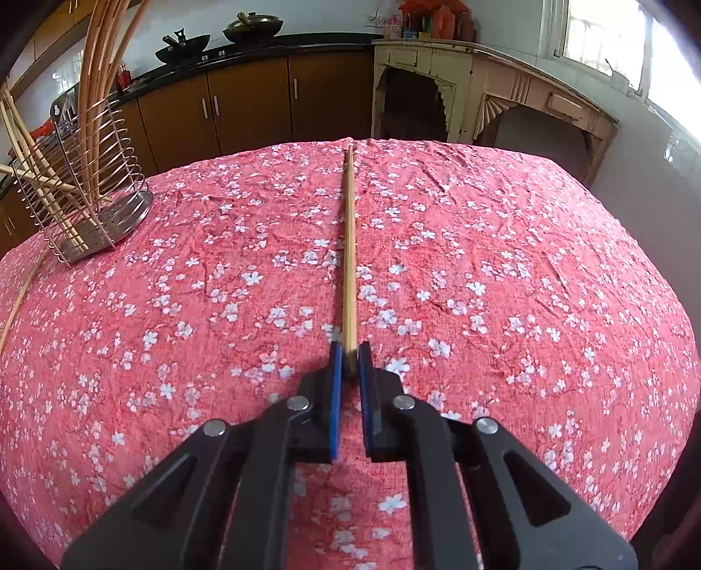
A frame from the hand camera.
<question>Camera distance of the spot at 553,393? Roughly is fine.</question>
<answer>Approximately 4 in.</answer>
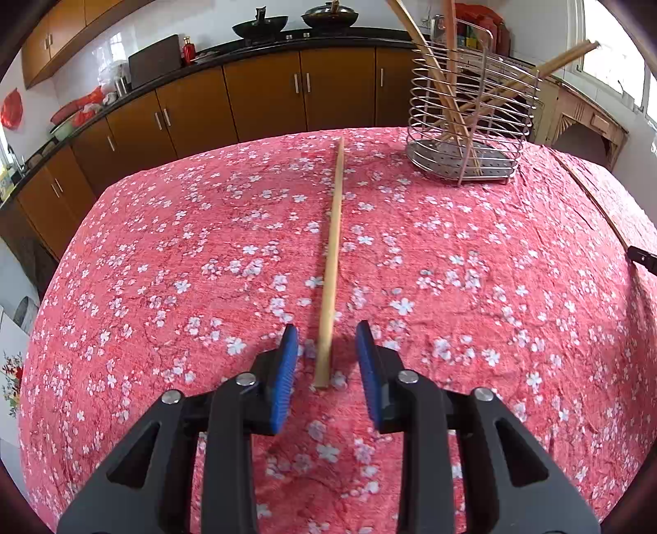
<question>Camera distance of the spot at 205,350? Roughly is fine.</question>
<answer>Approximately 5 in.</answer>
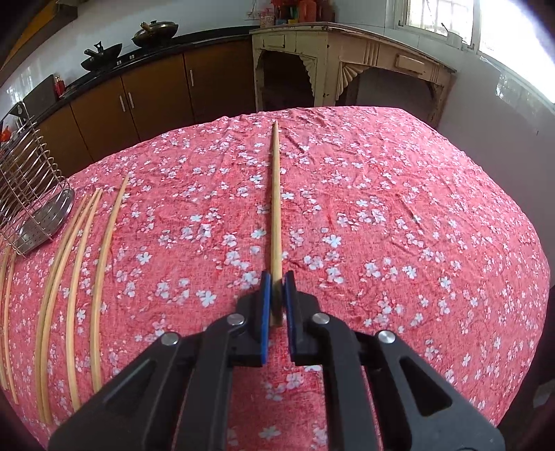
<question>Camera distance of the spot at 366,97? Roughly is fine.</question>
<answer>Approximately 48 in.</answer>
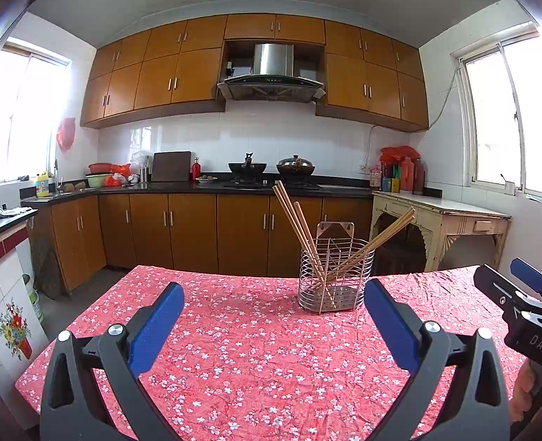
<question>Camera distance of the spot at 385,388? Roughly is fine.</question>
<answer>Approximately 8 in.</answer>
